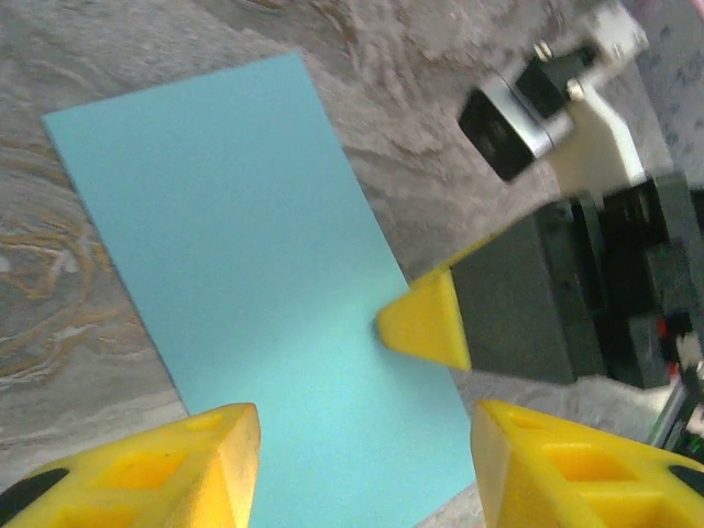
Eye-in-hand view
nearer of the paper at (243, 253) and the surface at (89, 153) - the surface at (89, 153)
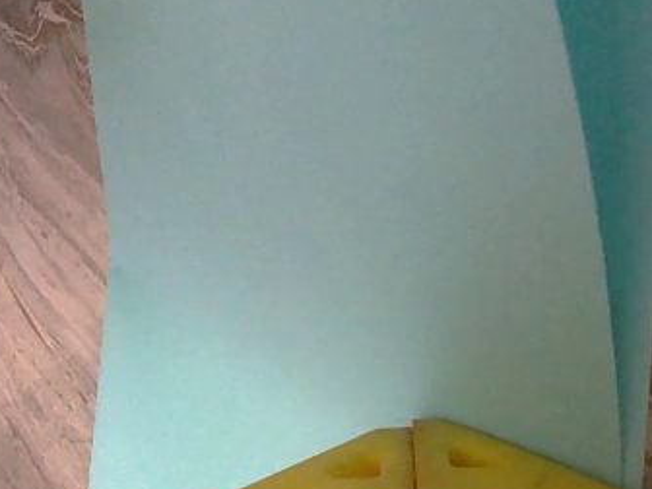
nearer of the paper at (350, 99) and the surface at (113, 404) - the paper at (350, 99)
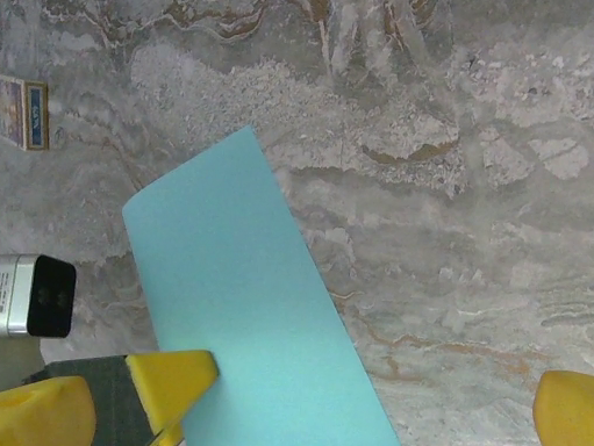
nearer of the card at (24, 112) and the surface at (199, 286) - the surface at (199, 286)
